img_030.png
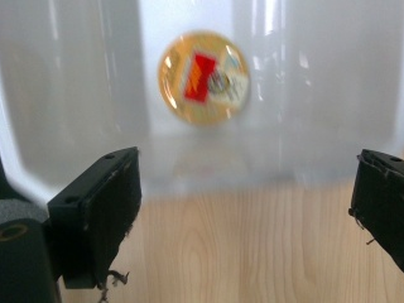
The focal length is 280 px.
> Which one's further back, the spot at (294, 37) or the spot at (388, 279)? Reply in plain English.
The spot at (388, 279), by depth.
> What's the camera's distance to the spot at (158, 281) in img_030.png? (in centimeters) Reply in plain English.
That's 27.2 centimeters.
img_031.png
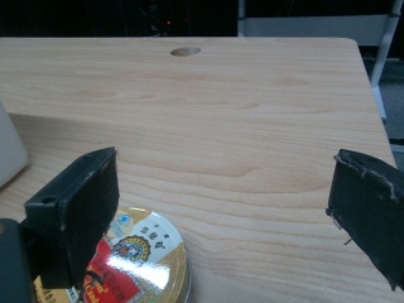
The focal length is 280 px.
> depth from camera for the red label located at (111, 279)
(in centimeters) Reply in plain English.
It's about 11.4 centimeters away.
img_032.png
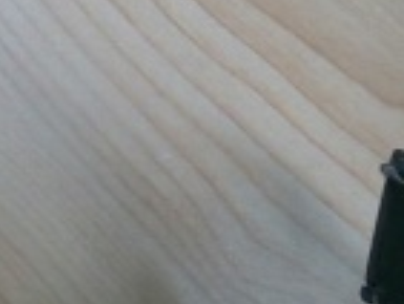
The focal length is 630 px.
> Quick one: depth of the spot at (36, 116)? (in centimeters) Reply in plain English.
13.7 centimeters from the camera.
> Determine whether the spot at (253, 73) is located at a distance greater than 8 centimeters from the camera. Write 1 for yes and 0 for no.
1
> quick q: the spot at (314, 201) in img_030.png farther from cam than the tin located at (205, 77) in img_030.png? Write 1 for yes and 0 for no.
1
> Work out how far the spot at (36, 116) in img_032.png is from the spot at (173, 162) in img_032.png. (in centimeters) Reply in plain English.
Somewhere around 3.3 centimeters.
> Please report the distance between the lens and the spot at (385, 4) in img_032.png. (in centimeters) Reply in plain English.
It's 18.7 centimeters away.
